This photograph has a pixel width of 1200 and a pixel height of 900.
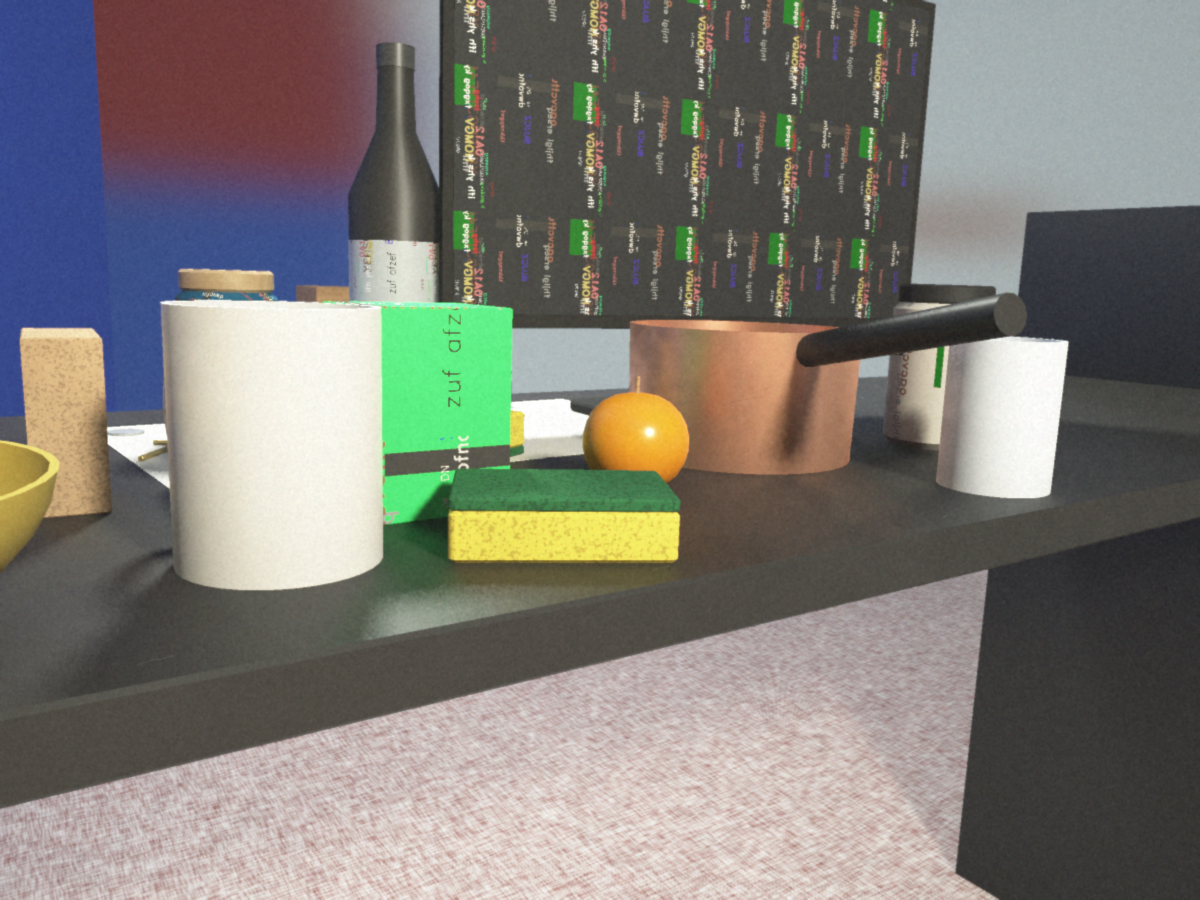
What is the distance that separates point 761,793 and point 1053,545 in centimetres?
157.8

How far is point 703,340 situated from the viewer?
630 mm

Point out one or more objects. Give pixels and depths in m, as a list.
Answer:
- box [68,415]: 0.470 m
- monitor [680,159]: 0.848 m

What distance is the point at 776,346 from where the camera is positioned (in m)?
0.622

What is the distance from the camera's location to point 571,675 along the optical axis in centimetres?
256.7

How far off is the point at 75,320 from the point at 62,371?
5343 mm

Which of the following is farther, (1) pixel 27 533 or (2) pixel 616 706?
(2) pixel 616 706

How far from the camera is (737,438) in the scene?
25.01 inches

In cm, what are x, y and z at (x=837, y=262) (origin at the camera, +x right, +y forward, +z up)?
(24.1, 96.5, 19.0)

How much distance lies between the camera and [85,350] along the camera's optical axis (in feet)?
1.539

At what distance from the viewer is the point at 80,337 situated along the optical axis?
18.45 inches

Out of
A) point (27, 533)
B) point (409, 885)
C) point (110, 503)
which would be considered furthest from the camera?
point (409, 885)

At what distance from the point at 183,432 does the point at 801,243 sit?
2.287 ft

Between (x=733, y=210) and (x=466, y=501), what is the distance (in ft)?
1.846

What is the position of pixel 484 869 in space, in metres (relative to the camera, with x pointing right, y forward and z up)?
(-0.209, 1.716, -0.757)

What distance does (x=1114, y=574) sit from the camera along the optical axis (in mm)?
1468

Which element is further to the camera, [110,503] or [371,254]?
[371,254]

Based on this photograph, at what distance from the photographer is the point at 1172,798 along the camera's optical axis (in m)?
1.422
